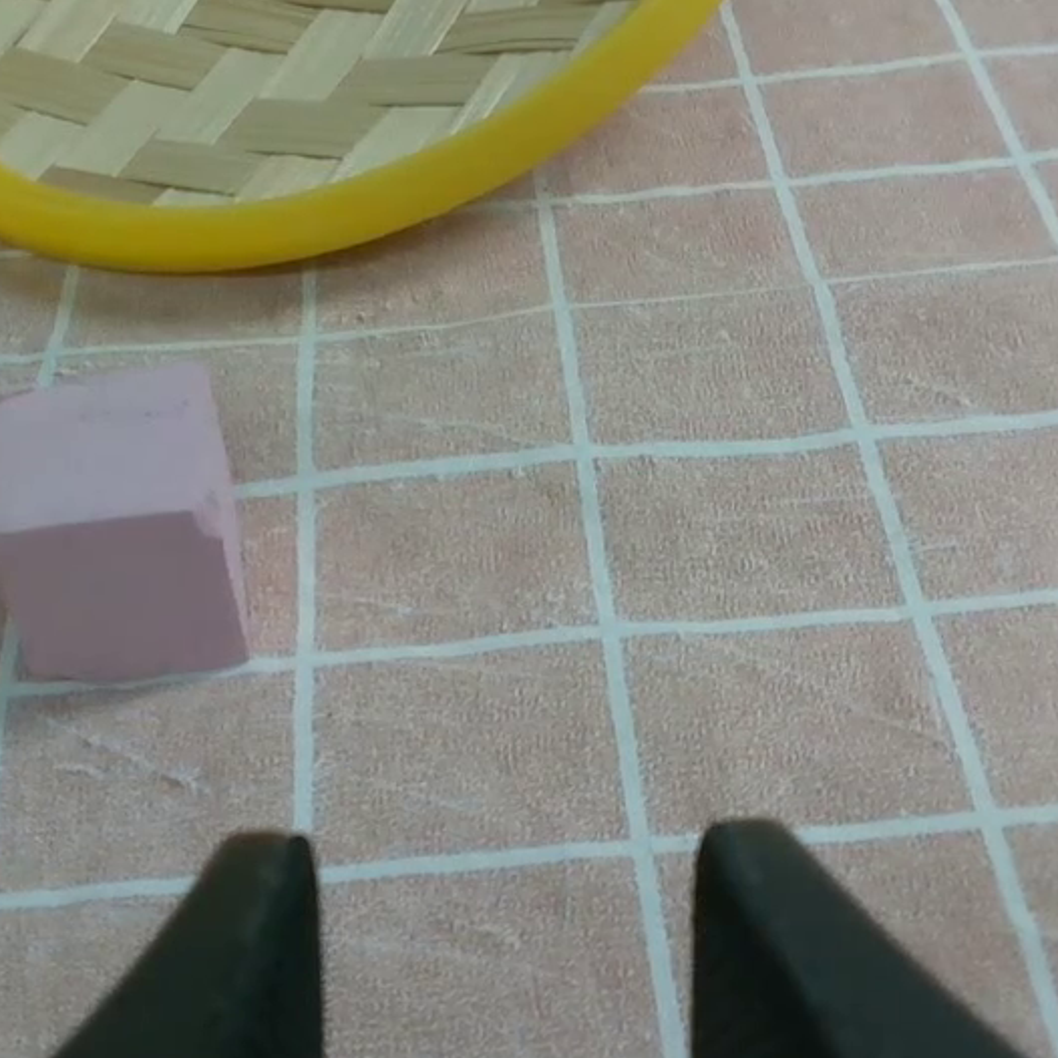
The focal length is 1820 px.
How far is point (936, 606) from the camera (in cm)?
28.2
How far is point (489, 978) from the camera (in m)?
0.242
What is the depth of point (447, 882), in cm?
25.4
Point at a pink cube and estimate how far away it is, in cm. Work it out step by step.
Location: (111, 505)
Edges: (93, 379), (134, 678)
Apparent size = √((134 - 93)² + (678 - 379)²) = 302 px
Actual size ≈ 4.7 cm
Distance = focal length · actual size / apparent size = 1820 · 4.7 / 302 = 28.3 cm
